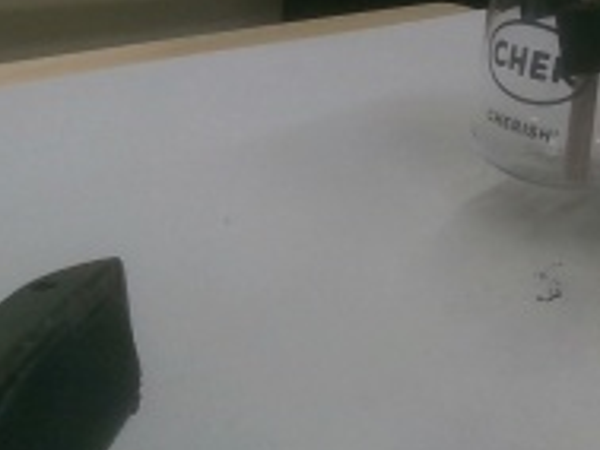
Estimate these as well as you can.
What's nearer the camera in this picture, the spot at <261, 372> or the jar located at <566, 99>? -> The spot at <261, 372> is in front.
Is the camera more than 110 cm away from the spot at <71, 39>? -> Yes.
